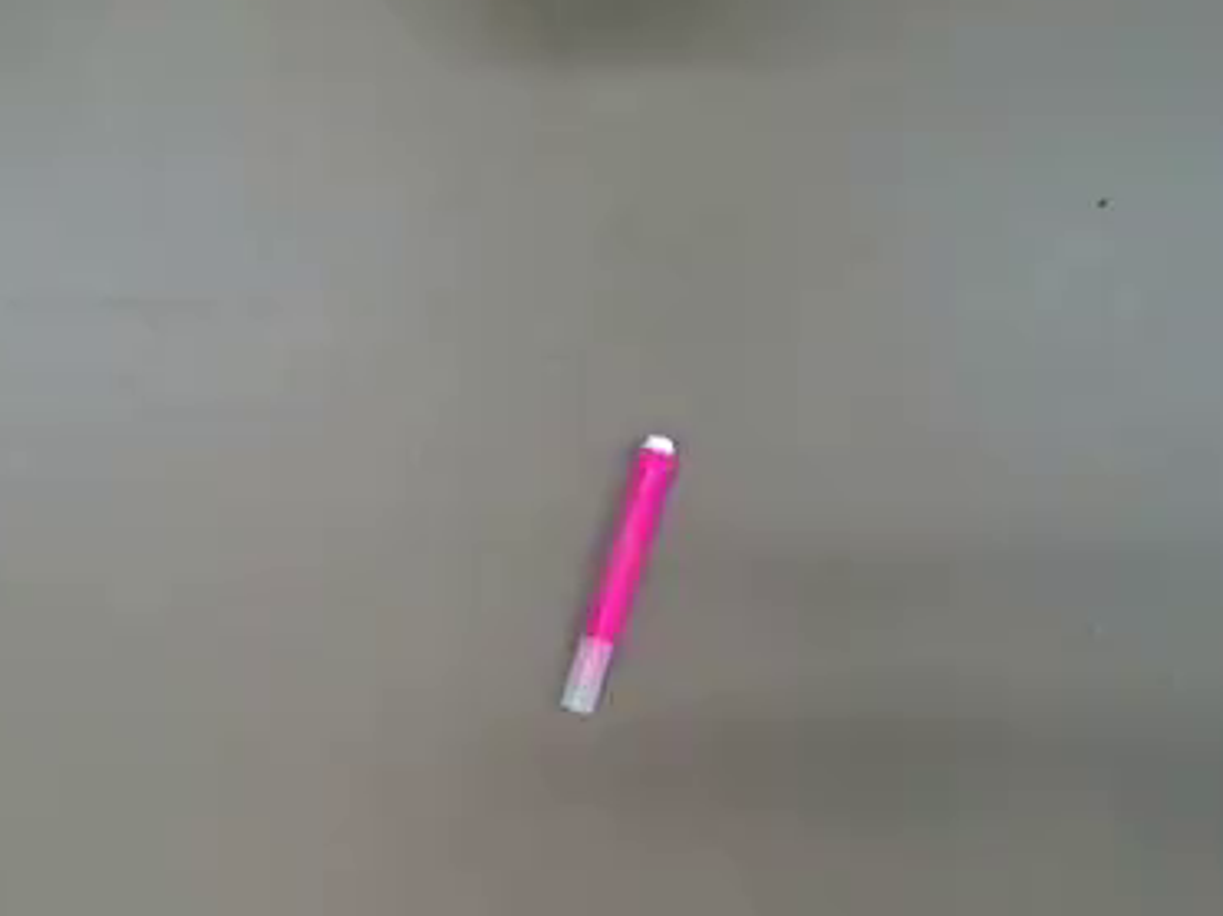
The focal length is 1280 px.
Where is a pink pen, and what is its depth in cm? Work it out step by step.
Position in the image: (660, 456)
Edges: (577, 713), (664, 437)
Size in the image = sqrt((664 - 577)**2 + (713 - 437)**2) = 289 px
True size ~ 13.4 cm
Distance = focal length * true size / size in the image = 1280 * 13.4 / 289 = 59.3 cm
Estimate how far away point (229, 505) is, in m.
0.602
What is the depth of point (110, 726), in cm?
62.2
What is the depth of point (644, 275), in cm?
57.8
